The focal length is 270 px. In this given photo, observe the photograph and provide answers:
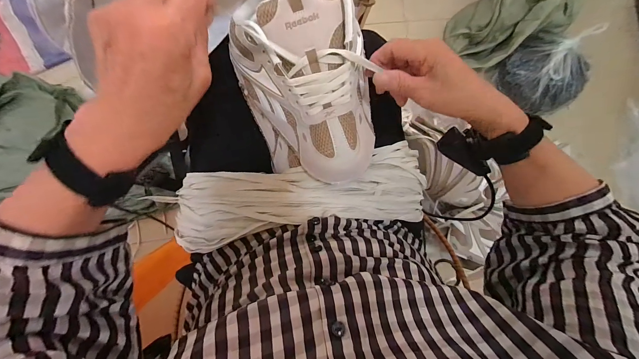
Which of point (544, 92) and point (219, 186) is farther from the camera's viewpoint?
point (544, 92)

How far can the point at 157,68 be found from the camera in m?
0.18

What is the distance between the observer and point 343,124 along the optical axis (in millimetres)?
313

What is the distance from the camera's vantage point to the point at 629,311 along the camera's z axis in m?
0.21

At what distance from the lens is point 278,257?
31.4cm

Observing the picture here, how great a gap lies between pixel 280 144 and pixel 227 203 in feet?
0.35

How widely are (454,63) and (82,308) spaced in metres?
0.40

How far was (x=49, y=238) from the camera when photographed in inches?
7.68

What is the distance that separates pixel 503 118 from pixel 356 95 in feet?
0.51

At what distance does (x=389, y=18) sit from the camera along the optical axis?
0.94 metres

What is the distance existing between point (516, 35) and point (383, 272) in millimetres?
904

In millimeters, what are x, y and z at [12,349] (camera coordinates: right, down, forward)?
(-215, 120, 189)

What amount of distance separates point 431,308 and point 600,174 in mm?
1120

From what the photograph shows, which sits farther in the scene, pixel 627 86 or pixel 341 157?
pixel 627 86

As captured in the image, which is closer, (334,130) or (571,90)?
(334,130)

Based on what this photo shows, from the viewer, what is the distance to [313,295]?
0.768 feet

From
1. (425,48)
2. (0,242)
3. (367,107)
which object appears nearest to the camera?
(0,242)

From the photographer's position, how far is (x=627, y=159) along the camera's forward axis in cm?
91.8

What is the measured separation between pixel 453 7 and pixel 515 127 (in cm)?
89.9

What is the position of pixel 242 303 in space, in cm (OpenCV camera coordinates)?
(-7.6, 12.3, 26.6)

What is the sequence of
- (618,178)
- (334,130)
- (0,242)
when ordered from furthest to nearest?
(618,178), (334,130), (0,242)

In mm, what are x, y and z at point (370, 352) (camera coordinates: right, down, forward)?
(41, 140, 217)

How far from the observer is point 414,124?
26.15 inches
